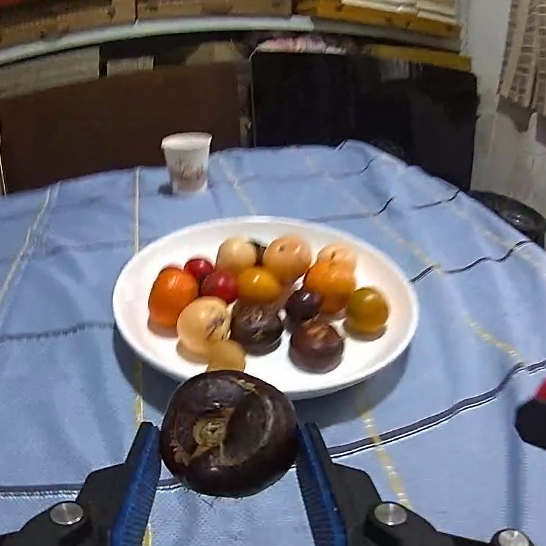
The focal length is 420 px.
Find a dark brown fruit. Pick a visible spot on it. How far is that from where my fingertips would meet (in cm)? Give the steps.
Where the fingertips would meet: pixel (225, 441), depth ≈ 13.1 cm
Dark brown fruit: pixel (229, 445), depth ≈ 10.9 cm
Forward = object depth - fingertip depth = 10.9 - 13.1 = -2.2 cm
Right of the fingertips ≈ 0.1 cm
Down from the fingertips ≈ -0.4 cm
Total distance = sqrt(forward^2 + right^2 + down^2) = sqrt((-2.2)^2 + 0.1^2 + (-0.4)^2) = 2.2 cm
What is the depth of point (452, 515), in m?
0.213
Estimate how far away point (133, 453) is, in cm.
10.6
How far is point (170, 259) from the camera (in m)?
0.408
